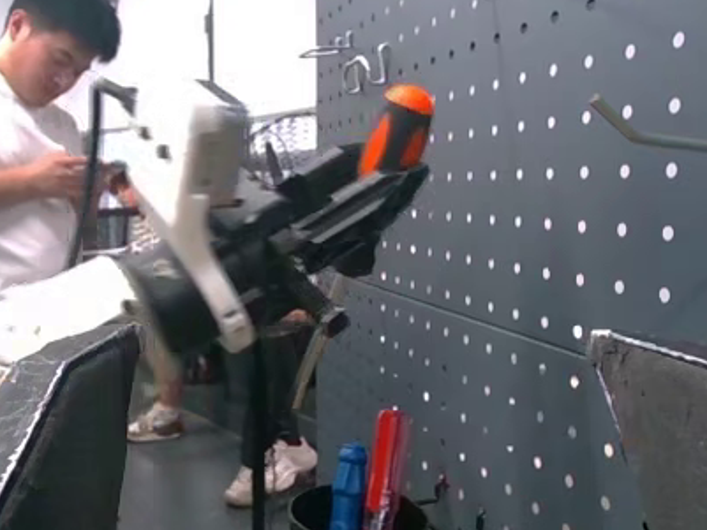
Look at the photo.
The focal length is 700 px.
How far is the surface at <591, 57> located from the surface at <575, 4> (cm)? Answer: approx. 3.0 cm
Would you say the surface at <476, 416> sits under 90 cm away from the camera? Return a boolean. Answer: true
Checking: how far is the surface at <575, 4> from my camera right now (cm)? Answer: approx. 34.4 cm
